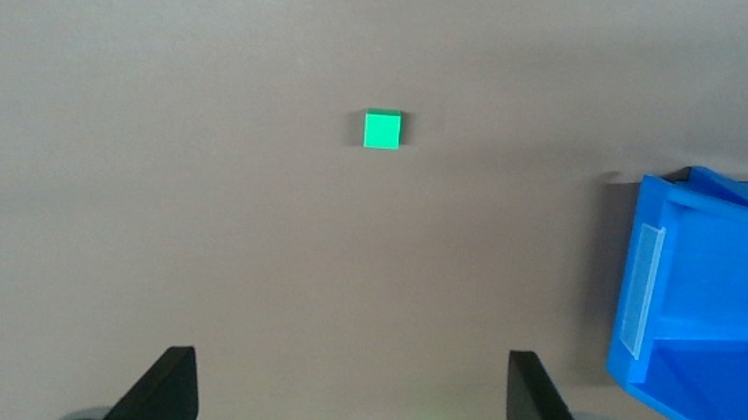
the green cube width (real) - 4 centimeters
the green cube camera range - 54 centimeters
